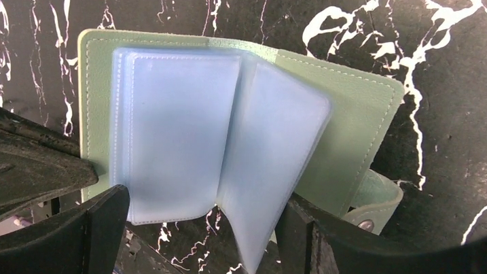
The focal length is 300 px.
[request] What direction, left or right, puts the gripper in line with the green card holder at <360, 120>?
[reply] right
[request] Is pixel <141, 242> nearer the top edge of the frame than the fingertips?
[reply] no
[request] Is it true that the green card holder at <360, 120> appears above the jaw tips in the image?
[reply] yes
